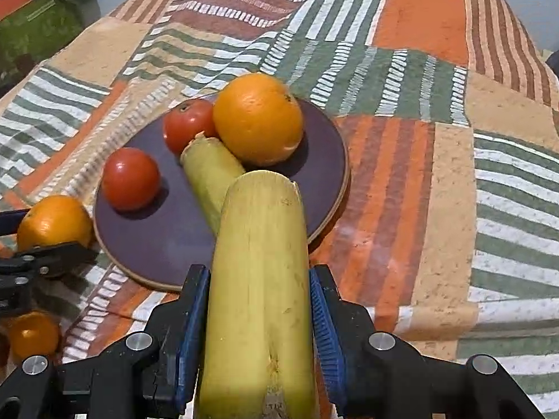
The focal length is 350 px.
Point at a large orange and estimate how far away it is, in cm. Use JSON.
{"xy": [258, 118], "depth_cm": 22.6}
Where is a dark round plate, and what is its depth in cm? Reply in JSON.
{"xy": [154, 244], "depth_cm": 23.0}
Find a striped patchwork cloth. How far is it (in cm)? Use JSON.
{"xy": [477, 234], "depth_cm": 19.0}
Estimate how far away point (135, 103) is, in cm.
36.1
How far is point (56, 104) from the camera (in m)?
0.38
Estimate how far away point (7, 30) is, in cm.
104.6
